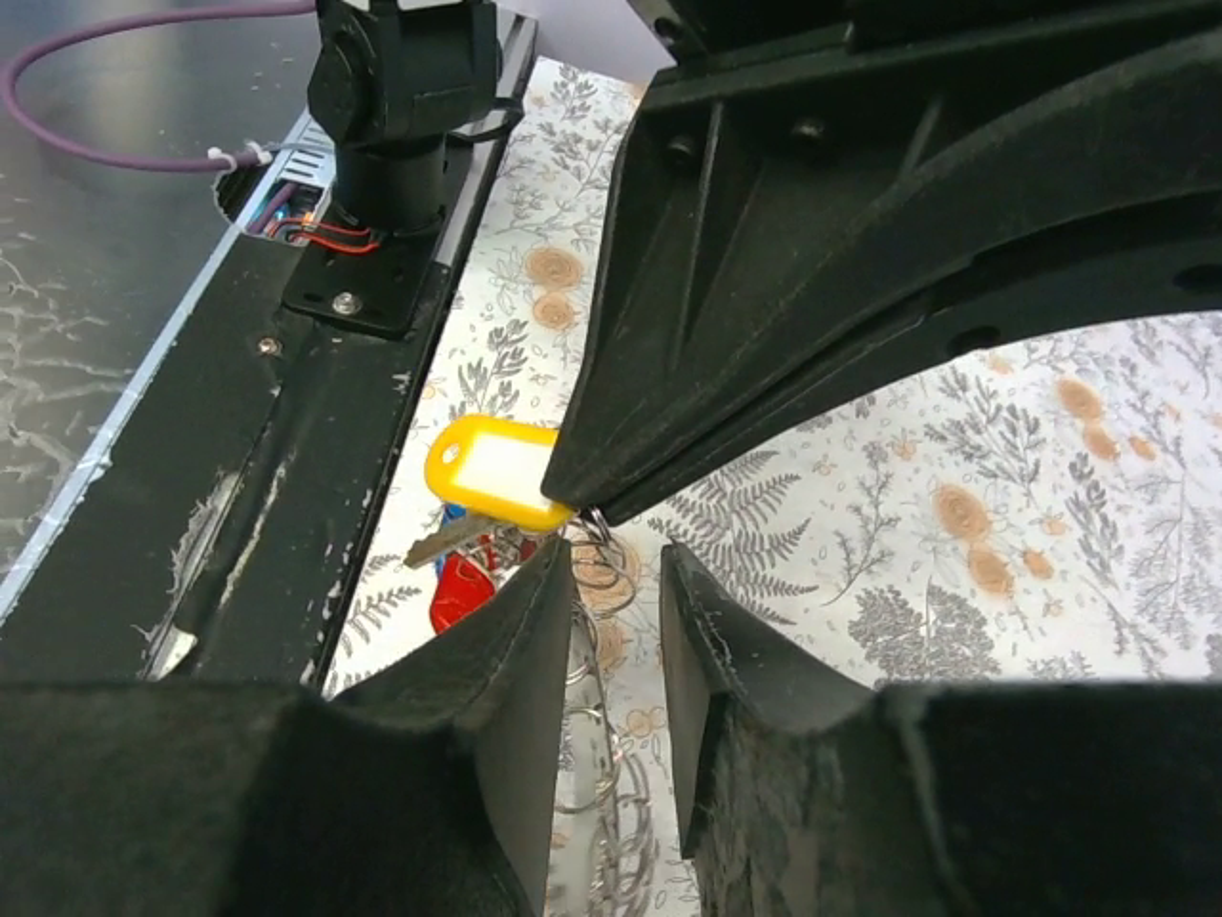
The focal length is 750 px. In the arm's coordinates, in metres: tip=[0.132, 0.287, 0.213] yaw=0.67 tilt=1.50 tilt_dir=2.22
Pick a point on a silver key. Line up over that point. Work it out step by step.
Silver key: pixel (464, 530)
Spot straight below the gripper: (496, 789)
Offset right in the image ≈ -0.030 m
Offset up in the image ≈ 0.017 m
Image right, in the arm's axes = (cos(yaw), sin(yaw)) = (cos(0.67), sin(0.67)) = (0.784, 0.621)
Image up, in the arm's axes = (-sin(yaw), cos(yaw)) = (-0.621, 0.784)
Move = offset right × image right + offset up × image up = -0.030 × (0.784, 0.621) + 0.017 × (-0.621, 0.784) = (-0.034, -0.005) m
New position = tip + move = (0.132, 0.287) + (-0.034, -0.005) = (0.098, 0.282) m
Distance to move = √((-0.034)² + (-0.005)²) = 0.034 m
Lined up before moving (within 0.02 m)? 0.034 ≥ 0.02, so no
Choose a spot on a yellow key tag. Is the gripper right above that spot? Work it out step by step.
Yellow key tag: pixel (485, 463)
Spot straight below the gripper: (496, 789)
Offset right in the image ≈ -0.027 m
Offset up in the image ≈ 0.027 m
Image right, in the arm's axes = (cos(yaw), sin(yaw)) = (cos(0.67), sin(0.67)) = (0.784, 0.621)
Image up, in the arm's axes = (-sin(yaw), cos(yaw)) = (-0.621, 0.784)
Move = offset right × image right + offset up × image up = -0.027 × (0.784, 0.621) + 0.027 × (-0.621, 0.784) = (-0.038, 0.004) m
New position = tip + move = (0.132, 0.287) + (-0.038, 0.004) = (0.094, 0.291) m
Distance to move = √((-0.038)² + 0.004²) = 0.038 m
Lined up (within 0.02 m)? 0.038 ≥ 0.02, so no
